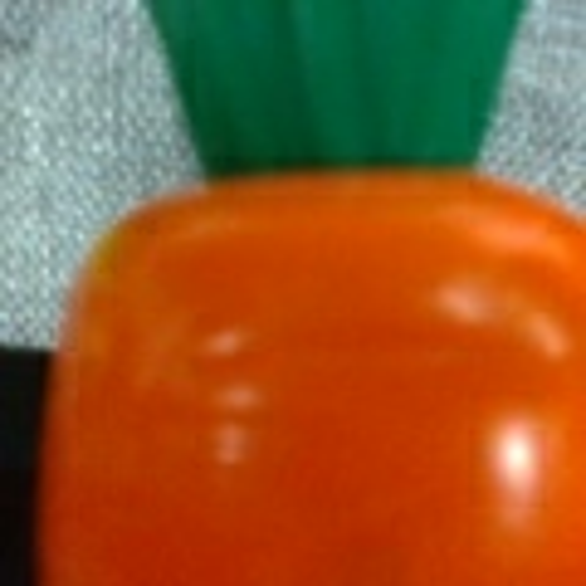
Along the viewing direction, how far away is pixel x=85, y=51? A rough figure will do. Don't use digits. Five inches.
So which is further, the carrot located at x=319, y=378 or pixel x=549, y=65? Pixel x=549, y=65.
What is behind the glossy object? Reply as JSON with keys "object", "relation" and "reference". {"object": "grey textured surface", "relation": "behind", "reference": "glossy object"}
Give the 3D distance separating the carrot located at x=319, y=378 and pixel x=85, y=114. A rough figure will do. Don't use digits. Four inches.
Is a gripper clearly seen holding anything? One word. No
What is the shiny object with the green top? It looks like a toy carrot.
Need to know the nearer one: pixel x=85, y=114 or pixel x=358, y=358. Pixel x=358, y=358.
